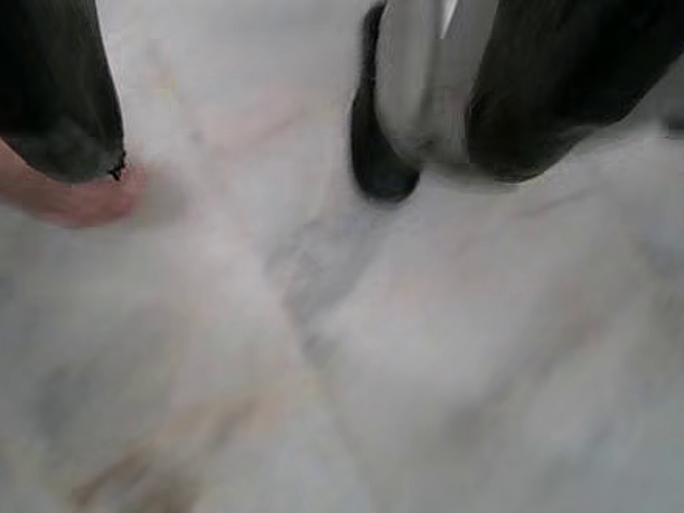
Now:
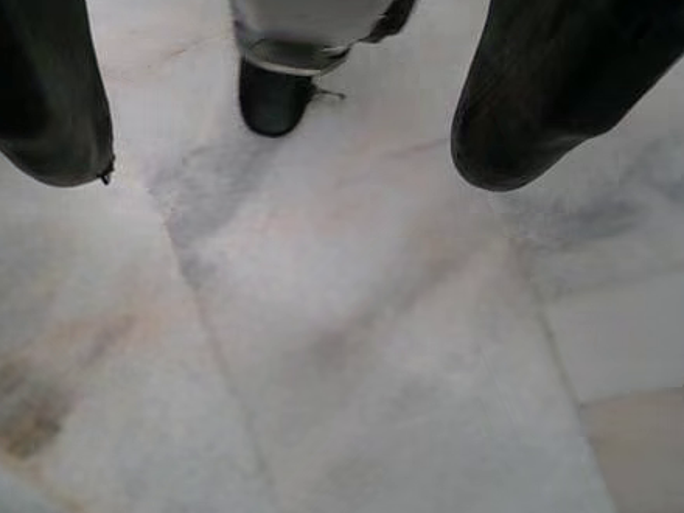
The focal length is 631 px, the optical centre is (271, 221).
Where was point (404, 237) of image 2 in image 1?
[537, 300]
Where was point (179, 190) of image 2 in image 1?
[295, 265]
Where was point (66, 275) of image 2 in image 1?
[185, 360]
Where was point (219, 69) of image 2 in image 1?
[329, 139]
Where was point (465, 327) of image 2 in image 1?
[612, 394]
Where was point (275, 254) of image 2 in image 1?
[400, 326]
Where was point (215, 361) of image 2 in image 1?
[343, 442]
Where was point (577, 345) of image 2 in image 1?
out of view
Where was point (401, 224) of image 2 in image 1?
[532, 287]
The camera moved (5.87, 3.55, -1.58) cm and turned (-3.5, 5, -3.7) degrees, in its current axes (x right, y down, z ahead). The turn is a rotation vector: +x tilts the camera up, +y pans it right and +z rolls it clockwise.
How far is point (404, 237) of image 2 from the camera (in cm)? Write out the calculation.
Same point in image 1: (537, 300)
Lens distortion: small
Corrected for the turn = (537, 300) rotated by (3.5, -5, 3.7) degrees = (469, 274)
Shift in x = 469 − 404 = 65 px
Pixels from centre = 469 − 271 = 198 px
Depth = (focal length × move right − pixels from centre × move ahead) ÷ shift = (631 × 5.87 − 198 × (-1.58)) ÷ 65 = (3703.97 − (-312.84)) ÷ 65 = 4016.81 ÷ 65 = 61.8 cm
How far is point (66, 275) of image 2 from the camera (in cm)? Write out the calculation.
Same point in image 1: (185, 360)
Lens distortion: small
Corrected for the turn = (185, 360) rotated by (3.5, -5, 3.7) degrees = (122, 314)
Shift in x = 122 − 66 = 56 px
Pixels from centre = 122 − 271 = -149 px
Depth = (focal length × move right − pixels from centre × move ahead) ÷ shift = (631 × 5.87 − (-149) × (-1.58)) ÷ 56 = (3703.97 − 235.42) ÷ 56 = 3468.55 ÷ 56 = 61.9 cm
